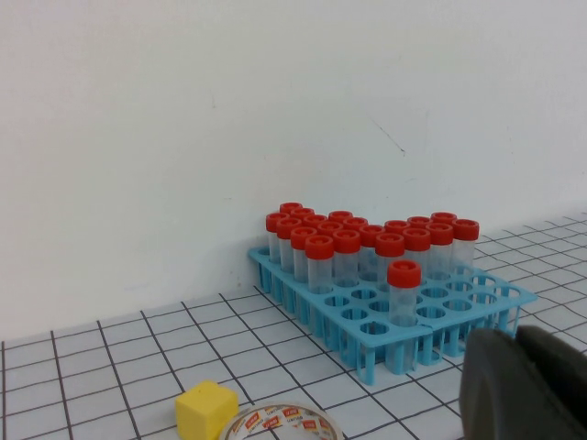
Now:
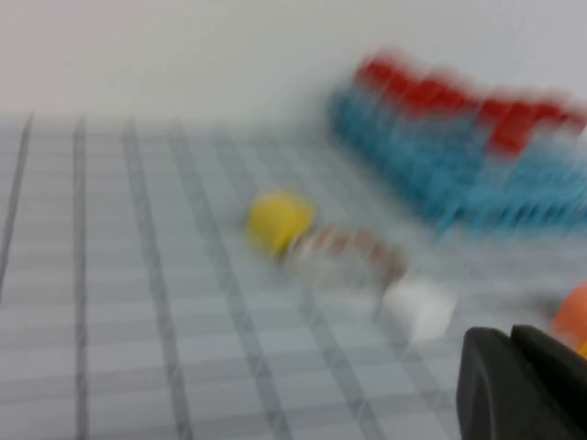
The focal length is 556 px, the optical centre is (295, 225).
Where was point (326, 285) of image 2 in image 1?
out of view
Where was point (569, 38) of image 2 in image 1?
[446, 163]
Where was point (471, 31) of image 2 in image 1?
[359, 177]
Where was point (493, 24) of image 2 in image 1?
[377, 167]
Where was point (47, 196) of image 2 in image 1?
out of view
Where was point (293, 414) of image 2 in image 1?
out of view
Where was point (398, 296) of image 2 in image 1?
out of view
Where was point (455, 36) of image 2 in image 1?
[346, 184]
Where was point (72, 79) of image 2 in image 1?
out of view
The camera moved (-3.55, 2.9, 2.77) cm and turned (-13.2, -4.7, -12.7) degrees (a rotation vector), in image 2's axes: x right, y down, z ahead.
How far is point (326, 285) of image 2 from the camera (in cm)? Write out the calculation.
Match in image 1: out of view, so can't triangulate
Depth by eye ≈ 39.1 cm
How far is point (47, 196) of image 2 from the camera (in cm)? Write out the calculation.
Match in image 1: out of view, so can't triangulate
Depth by eye ≈ 46.2 cm
